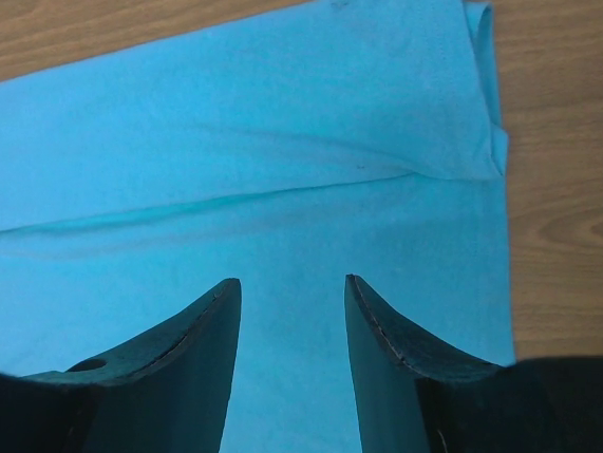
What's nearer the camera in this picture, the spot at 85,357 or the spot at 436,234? the spot at 436,234
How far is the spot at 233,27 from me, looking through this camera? roughly 22.5 centimeters
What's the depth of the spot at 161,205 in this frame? roughly 25.1 centimeters
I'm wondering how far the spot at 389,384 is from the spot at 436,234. roughly 15.6 centimeters
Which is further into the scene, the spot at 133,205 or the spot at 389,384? the spot at 133,205
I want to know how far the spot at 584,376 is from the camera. roughly 3.2 centimeters
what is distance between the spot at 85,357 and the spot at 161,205 roughly 13.3 centimeters
